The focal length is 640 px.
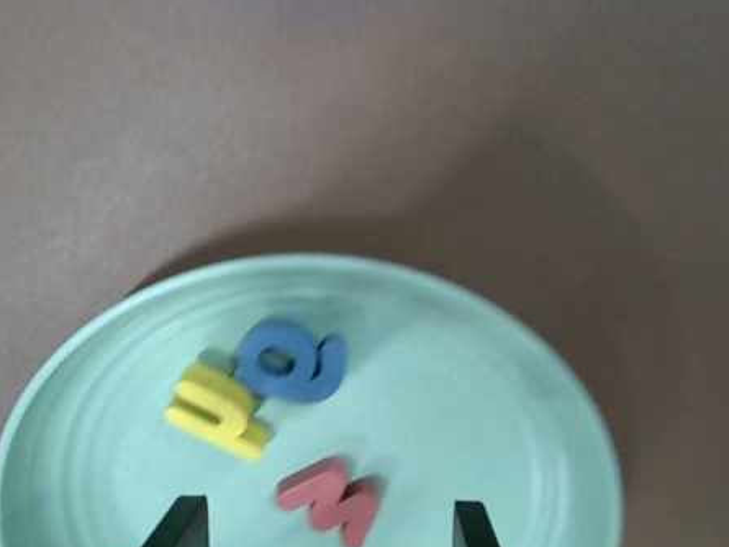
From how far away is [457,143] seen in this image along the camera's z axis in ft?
0.61

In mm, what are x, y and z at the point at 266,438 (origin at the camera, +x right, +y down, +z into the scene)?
(-32, 54, 206)

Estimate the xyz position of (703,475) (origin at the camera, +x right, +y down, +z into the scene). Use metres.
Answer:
(0.122, 0.073, 0.222)

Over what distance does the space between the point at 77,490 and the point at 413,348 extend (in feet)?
0.41

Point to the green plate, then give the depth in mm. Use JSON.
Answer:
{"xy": [546, 400], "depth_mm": 192}

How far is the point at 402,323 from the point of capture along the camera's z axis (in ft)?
0.64

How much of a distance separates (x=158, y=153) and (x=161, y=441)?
0.10 metres

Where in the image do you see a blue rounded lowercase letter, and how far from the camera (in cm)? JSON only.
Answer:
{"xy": [287, 362], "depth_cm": 20.0}

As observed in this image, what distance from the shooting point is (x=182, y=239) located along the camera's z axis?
0.19m

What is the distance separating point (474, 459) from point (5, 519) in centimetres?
15.1

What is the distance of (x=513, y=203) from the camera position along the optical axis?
0.631 feet

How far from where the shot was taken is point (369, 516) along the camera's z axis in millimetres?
214

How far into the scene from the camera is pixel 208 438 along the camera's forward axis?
201 mm

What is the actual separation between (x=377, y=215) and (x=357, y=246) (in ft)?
0.04

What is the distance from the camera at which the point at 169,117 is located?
18.3cm

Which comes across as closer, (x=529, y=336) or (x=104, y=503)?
(x=529, y=336)

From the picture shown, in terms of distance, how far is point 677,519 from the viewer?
0.748ft

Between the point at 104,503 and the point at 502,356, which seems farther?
the point at 104,503
